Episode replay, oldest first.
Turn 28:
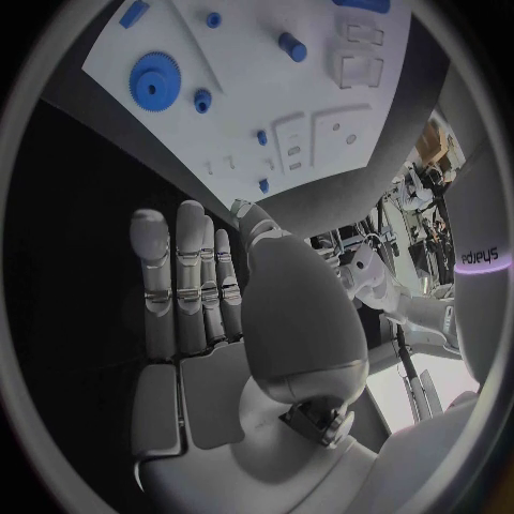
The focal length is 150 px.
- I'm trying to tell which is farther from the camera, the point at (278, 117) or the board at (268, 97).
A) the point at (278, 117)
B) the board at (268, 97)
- A
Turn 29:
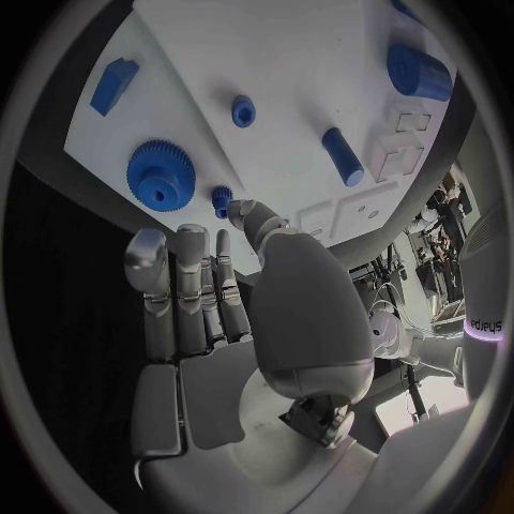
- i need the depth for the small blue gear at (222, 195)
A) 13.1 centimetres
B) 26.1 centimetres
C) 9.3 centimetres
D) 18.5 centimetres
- A
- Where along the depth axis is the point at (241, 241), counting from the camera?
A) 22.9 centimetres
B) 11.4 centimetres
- A
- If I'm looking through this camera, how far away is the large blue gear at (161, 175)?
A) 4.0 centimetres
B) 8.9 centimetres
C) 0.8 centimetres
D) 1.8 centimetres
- B
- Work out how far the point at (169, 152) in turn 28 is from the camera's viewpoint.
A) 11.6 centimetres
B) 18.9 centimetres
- B
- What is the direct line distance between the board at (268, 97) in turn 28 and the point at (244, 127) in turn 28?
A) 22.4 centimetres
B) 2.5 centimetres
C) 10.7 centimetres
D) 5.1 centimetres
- D
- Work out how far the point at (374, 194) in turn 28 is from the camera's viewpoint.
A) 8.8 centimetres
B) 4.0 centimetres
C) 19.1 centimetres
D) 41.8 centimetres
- D
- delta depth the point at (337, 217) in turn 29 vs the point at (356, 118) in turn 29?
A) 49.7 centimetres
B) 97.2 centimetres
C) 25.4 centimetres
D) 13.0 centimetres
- D
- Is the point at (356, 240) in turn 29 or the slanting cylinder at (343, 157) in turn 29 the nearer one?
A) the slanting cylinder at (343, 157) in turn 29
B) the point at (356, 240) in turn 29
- A
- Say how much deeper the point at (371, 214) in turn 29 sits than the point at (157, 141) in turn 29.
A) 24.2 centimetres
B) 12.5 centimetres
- B
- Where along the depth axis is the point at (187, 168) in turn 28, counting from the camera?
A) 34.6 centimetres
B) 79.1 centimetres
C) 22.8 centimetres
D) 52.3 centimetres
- C
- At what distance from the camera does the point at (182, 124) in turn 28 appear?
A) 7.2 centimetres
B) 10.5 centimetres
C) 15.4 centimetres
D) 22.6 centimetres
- C
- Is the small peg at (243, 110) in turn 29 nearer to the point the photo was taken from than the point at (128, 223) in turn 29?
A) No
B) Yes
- B
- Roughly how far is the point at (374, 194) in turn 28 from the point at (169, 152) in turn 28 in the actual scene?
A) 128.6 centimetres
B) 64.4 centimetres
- B
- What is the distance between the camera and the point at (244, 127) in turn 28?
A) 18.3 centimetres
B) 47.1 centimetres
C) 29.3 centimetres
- A
